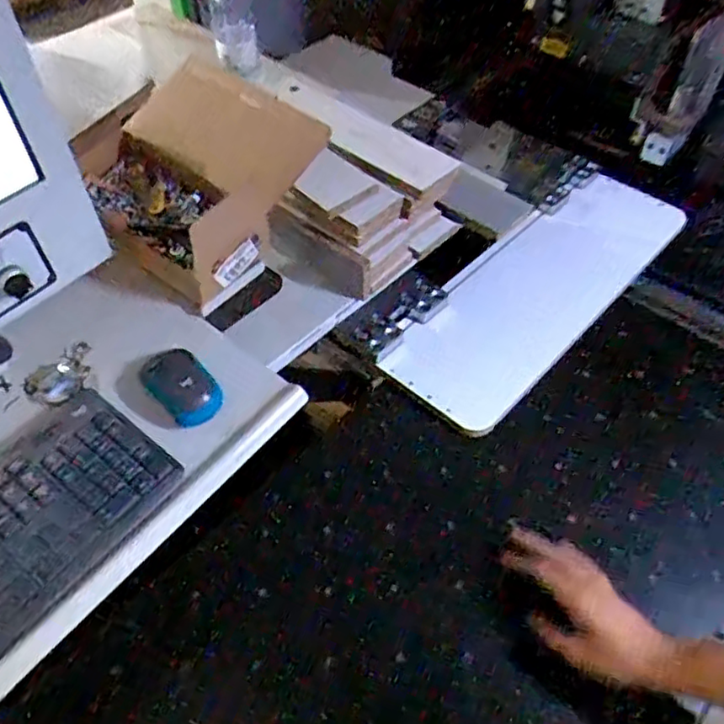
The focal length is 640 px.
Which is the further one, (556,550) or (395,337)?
(395,337)

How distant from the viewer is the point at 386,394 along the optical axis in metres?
0.804

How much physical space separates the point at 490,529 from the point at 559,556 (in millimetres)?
77

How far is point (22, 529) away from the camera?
55.1cm

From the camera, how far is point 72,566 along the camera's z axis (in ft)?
1.810

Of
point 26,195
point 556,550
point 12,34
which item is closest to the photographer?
point 12,34

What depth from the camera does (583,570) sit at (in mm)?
671

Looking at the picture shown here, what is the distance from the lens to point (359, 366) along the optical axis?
2.709ft

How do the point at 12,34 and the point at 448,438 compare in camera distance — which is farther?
the point at 448,438

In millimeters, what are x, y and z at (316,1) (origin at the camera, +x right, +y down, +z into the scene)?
(-63, -492, 871)

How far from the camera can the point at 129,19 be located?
1.274m

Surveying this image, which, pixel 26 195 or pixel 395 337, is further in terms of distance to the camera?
pixel 395 337

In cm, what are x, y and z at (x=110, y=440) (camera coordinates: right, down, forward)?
(-23.4, 7.3, 59.7)

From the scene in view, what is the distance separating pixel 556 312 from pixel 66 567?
33.16 inches

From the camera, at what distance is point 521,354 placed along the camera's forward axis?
1.048 metres

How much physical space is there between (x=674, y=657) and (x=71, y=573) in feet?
1.792

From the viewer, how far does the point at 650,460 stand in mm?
782

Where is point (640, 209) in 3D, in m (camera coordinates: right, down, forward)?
(0.461, -0.253, 1.060)

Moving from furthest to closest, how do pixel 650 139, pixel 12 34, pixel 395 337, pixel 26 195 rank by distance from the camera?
pixel 650 139 > pixel 395 337 > pixel 26 195 > pixel 12 34

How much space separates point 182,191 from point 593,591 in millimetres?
645

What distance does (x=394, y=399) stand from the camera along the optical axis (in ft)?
2.641

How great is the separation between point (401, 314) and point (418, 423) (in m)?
0.185

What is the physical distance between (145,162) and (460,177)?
0.431 meters
